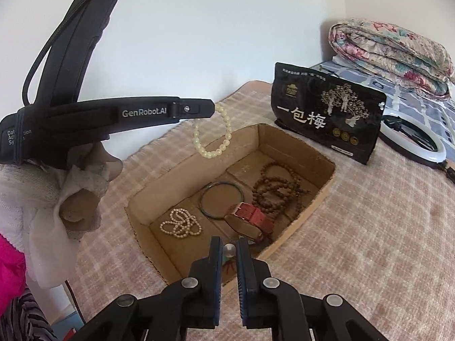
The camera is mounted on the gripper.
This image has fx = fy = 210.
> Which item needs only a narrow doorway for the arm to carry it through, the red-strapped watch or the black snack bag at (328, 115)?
The red-strapped watch
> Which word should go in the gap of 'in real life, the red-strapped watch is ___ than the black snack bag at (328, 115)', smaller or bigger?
Smaller
